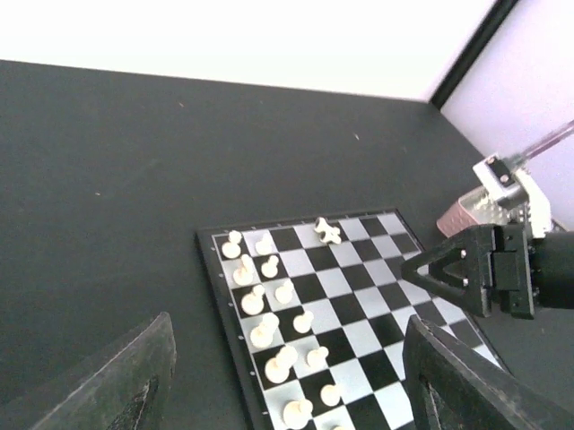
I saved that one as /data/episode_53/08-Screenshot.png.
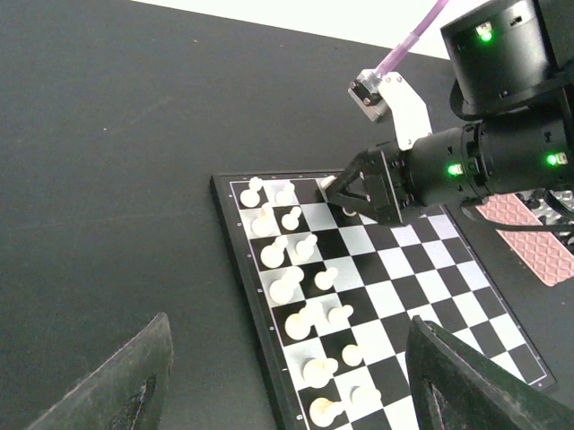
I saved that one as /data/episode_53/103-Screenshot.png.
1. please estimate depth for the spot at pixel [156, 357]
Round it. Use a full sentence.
Along the camera's viewing axis, the spot at pixel [156, 357] is 0.08m out.
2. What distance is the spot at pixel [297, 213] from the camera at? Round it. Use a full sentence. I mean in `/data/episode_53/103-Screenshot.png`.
Seen from the camera, the spot at pixel [297, 213] lies at a depth of 0.32m.
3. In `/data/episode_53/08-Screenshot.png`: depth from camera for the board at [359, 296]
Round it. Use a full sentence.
In camera coordinates, the board at [359, 296] has a depth of 0.37m.
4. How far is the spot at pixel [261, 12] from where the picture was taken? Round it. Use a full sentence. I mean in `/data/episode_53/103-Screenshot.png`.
The distance from the camera to the spot at pixel [261, 12] is 0.59m.
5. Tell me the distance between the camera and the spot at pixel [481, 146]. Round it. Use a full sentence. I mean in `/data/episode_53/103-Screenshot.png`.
The spot at pixel [481, 146] has a depth from the camera of 0.23m.
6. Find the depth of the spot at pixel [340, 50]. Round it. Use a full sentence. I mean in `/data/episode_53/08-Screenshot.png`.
The spot at pixel [340, 50] is at a depth of 0.68m.
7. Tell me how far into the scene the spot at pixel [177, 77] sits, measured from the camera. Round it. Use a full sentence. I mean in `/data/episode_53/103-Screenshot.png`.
Relative to the camera, the spot at pixel [177, 77] sits at a depth of 0.42m.
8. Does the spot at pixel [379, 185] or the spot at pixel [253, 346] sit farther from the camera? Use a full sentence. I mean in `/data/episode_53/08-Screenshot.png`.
Of the spot at pixel [379, 185] and the spot at pixel [253, 346], the one sitting further away is the spot at pixel [379, 185].
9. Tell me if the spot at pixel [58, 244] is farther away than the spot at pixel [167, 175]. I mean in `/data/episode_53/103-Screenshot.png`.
No.
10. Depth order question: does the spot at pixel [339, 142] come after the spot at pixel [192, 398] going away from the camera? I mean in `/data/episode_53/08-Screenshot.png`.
Yes.
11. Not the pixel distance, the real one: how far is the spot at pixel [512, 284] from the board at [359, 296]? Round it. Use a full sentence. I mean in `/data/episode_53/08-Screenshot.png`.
The actual distance between the spot at pixel [512, 284] and the board at [359, 296] is close to 0.16m.
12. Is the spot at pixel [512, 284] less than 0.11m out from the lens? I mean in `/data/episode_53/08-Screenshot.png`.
No.
